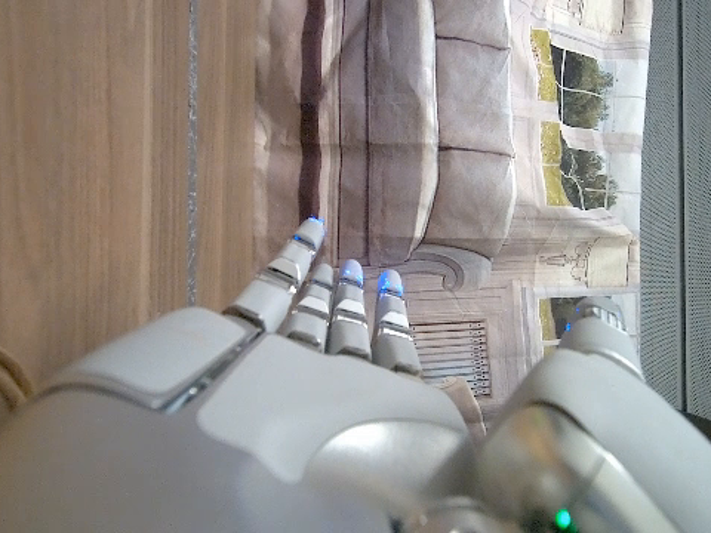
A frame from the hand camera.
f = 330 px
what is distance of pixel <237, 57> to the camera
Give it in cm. 48.2 centimeters
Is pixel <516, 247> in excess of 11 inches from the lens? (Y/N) Y
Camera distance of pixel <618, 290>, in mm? 663 millimeters
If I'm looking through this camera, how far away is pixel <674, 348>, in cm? 115.2 centimeters
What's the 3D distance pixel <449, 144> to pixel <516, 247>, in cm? 22.6 centimeters
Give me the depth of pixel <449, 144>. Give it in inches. 21.7 inches
